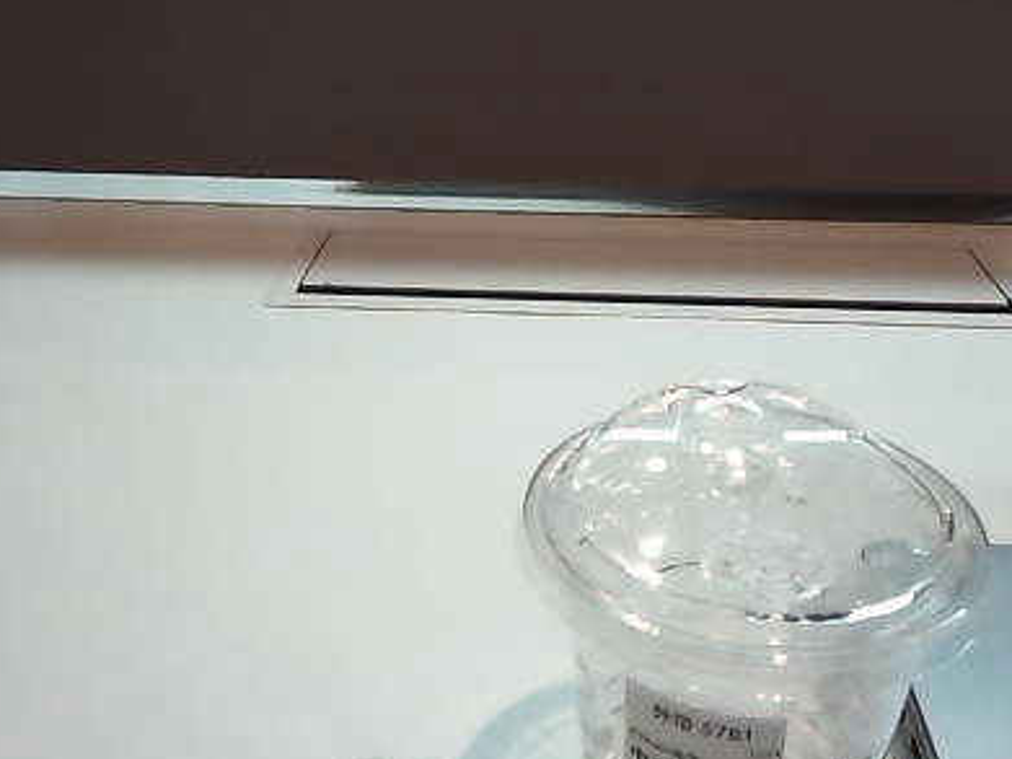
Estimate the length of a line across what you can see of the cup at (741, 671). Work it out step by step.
True size ≈ 7.6 cm
Opposite edges: (549, 580), (886, 741)
Size in the image = sqrt((886 - 549)^2 + (741 - 580)^2) = 373 px
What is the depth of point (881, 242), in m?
0.714
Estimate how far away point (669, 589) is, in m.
0.220
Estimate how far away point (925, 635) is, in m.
0.212
